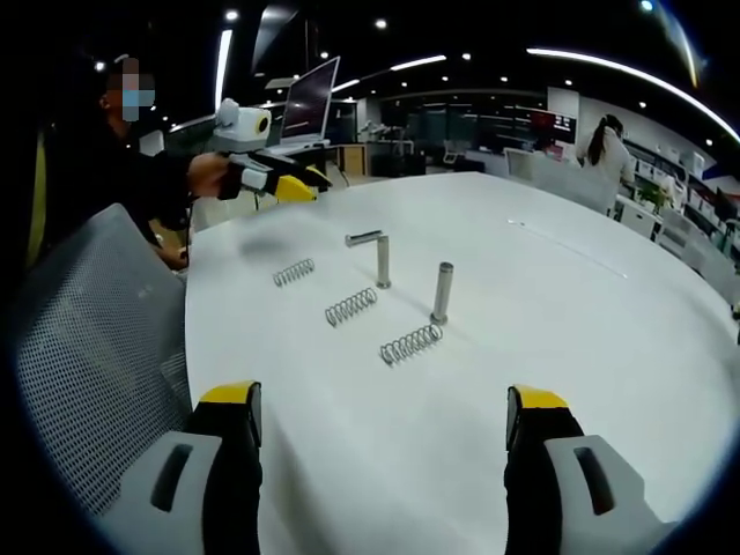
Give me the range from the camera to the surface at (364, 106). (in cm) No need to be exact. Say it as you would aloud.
four hundred sixty-six centimetres
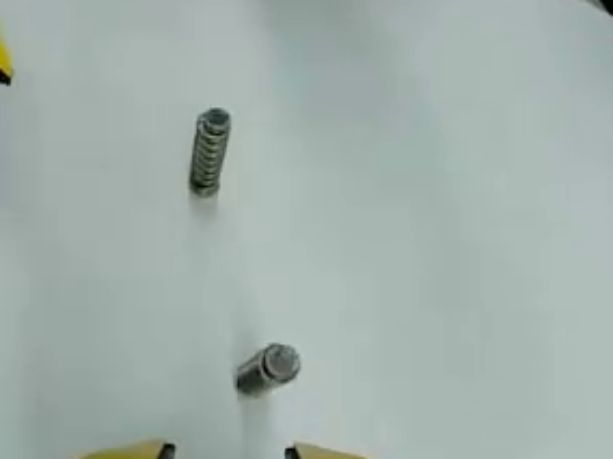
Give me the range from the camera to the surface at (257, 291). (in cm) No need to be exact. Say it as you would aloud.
twenty-three centimetres
